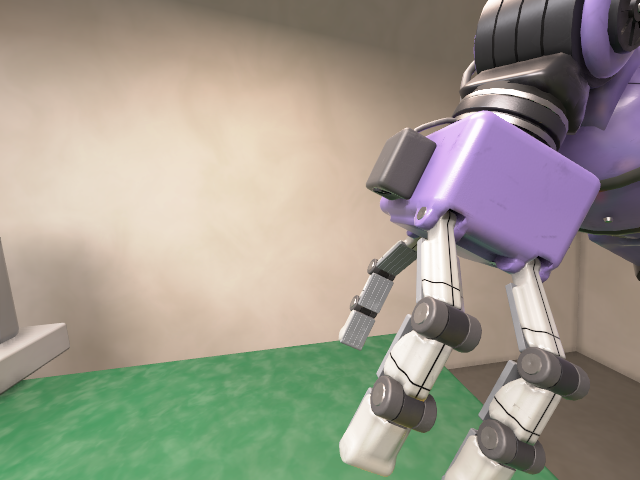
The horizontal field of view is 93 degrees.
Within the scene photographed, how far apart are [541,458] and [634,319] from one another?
2321 millimetres

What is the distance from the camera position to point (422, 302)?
11.8cm

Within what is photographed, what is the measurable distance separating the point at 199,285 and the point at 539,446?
5.763ft

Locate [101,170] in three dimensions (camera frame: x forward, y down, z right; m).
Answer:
(1.567, -0.360, -1.133)

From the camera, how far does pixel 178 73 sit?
5.113 ft

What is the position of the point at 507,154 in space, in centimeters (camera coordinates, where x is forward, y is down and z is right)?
(14.3, -4.0, 8.9)

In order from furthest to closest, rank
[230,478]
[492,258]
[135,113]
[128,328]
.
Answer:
[128,328] > [135,113] > [230,478] > [492,258]

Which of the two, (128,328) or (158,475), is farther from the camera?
(128,328)

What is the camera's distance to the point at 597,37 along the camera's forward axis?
0.152 metres

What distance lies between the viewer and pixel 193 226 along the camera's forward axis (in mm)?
1656

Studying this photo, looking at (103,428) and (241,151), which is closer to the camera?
(103,428)

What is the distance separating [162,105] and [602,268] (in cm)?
269.7

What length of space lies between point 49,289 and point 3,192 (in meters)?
0.533

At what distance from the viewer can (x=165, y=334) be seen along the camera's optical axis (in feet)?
5.594

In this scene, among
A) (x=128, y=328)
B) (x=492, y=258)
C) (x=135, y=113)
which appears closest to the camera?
(x=492, y=258)

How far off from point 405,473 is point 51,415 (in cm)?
72.8

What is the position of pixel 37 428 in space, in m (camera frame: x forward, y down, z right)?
(0.608, 0.379, -0.568)

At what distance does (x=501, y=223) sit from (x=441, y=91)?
1.903 meters

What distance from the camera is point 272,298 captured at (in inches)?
69.17

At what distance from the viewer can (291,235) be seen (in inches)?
68.03

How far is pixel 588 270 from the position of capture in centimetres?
192.9

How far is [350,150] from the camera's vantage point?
1.713 meters
